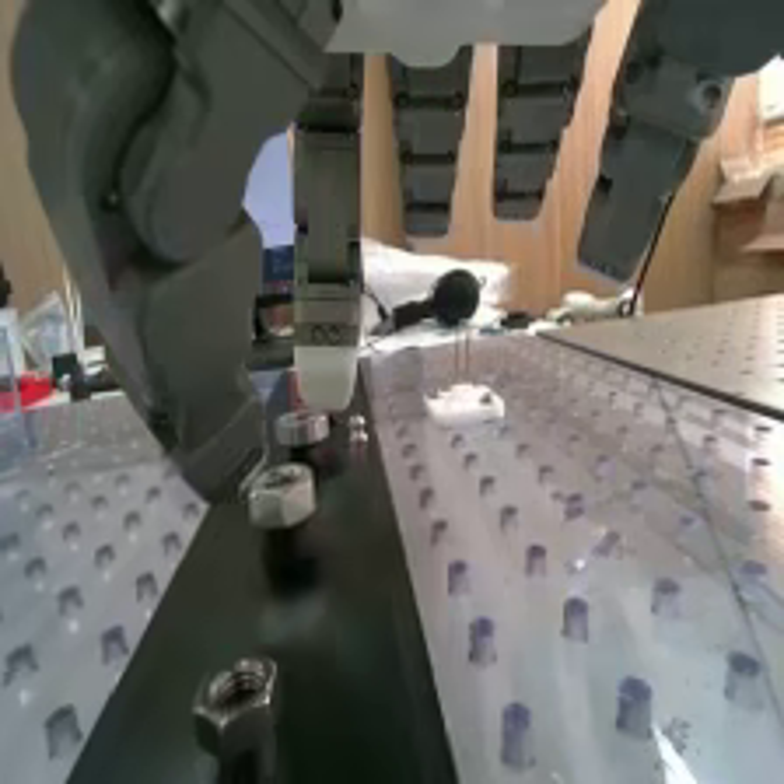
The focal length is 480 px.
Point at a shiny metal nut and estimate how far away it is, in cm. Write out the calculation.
Position in the image: (281, 495)
Edge pixels: (250, 495), (313, 495)
Size in the image = 313 − 250 = 63 px
Physical size ≈ 1.8 cm
Distance from the camera = focal length × physical size / size in the image = 480 × 1.8 / 63 = 13.7 cm
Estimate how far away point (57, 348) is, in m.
1.135
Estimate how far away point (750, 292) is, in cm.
276.9
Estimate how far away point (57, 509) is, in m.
0.225
